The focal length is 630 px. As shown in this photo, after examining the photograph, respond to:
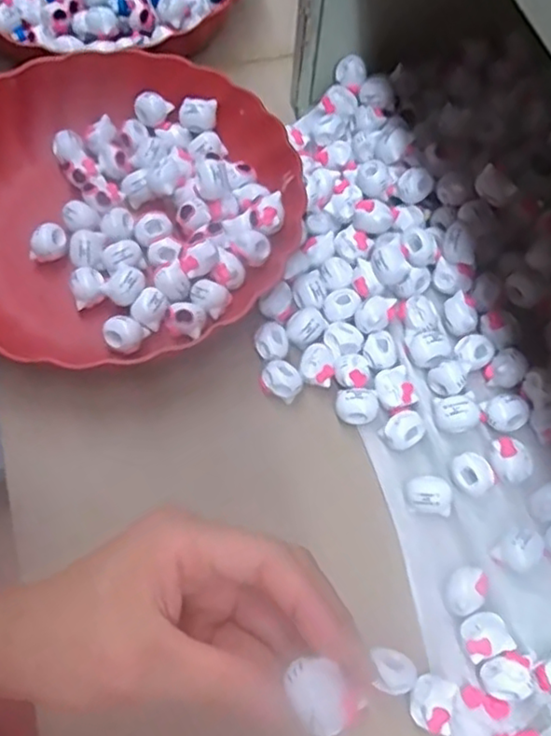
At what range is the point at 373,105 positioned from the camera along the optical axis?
452 millimetres

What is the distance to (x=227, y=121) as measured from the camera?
1.545ft

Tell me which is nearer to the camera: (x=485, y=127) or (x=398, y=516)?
(x=398, y=516)

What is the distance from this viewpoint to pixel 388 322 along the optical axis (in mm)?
400

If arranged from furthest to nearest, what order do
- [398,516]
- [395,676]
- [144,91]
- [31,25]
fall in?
[31,25] > [144,91] > [398,516] > [395,676]

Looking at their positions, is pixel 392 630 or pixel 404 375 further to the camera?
pixel 404 375

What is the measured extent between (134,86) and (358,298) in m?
0.222

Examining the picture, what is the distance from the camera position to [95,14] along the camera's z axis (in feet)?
1.585

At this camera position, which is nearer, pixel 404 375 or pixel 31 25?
pixel 404 375

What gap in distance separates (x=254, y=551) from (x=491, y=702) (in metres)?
0.199

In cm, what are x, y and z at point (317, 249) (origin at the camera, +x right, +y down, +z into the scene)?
(2.8, -7.9, 42.4)

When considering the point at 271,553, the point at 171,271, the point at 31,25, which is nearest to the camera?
the point at 271,553

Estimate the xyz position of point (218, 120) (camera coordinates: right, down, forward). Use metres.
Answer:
(-0.042, -0.182, 0.471)

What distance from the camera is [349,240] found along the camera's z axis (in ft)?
1.374

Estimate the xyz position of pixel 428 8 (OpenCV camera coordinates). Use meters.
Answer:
(0.107, -0.251, 0.447)

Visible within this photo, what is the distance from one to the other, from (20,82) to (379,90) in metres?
0.248

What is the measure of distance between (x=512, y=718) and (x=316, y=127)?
1.279 feet

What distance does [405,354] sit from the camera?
40.0cm

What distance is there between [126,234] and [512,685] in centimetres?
34.7

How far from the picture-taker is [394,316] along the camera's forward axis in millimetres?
404

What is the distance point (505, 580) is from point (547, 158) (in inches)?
11.47

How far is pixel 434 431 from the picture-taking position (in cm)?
38.0

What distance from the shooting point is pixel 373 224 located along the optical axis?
40.8 cm
